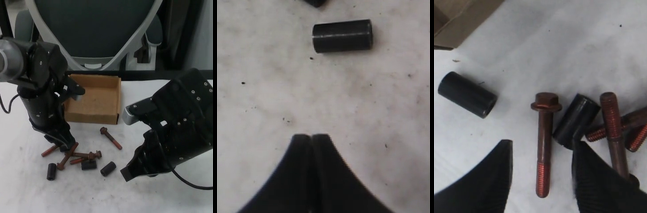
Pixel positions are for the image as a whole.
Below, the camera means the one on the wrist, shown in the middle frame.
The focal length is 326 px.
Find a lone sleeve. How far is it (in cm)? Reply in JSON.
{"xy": [342, 36], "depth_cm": 18.8}
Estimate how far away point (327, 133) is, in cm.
19.8
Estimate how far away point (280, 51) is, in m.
0.212
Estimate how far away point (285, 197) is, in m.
0.076
